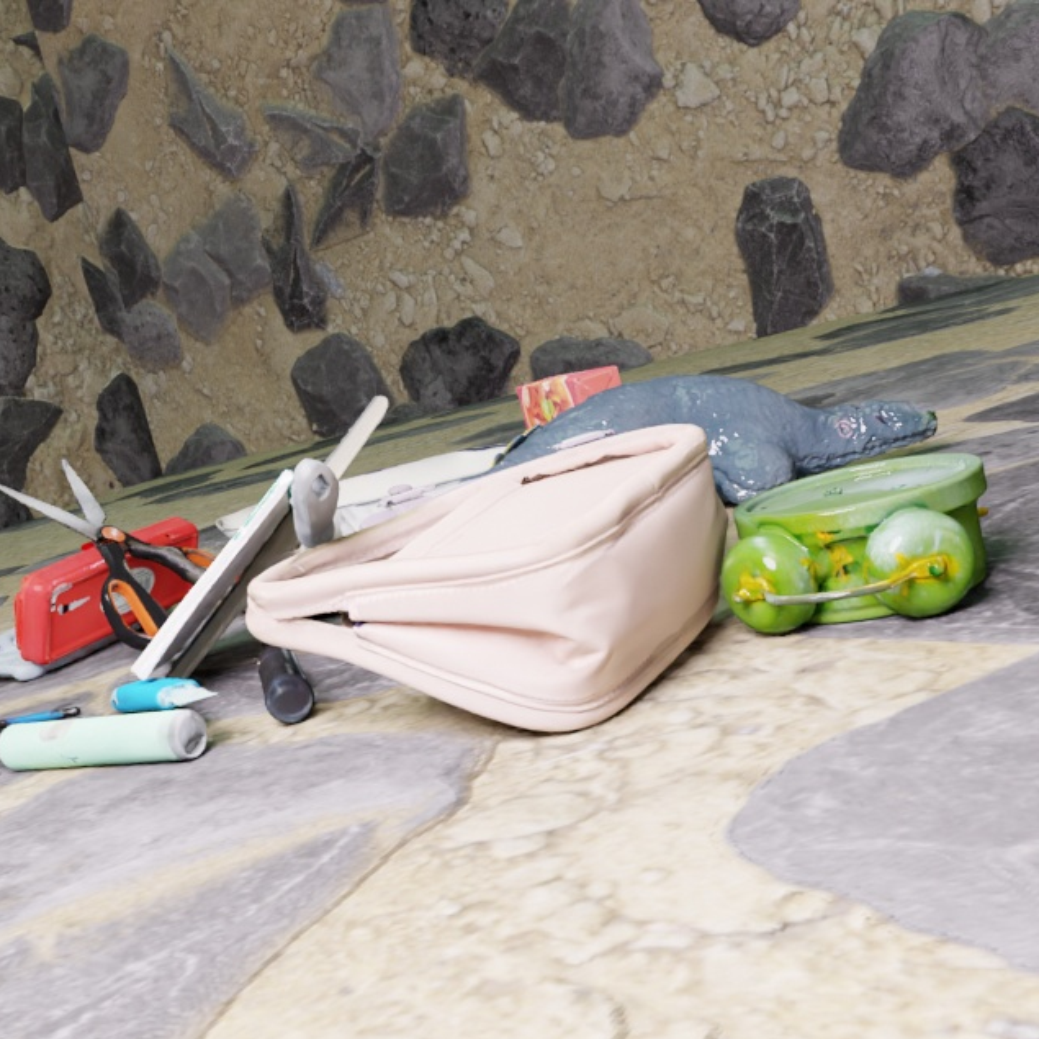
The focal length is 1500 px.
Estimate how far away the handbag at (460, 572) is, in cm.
73.9
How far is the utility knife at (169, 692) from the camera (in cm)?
84.2
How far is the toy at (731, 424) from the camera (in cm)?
106.7
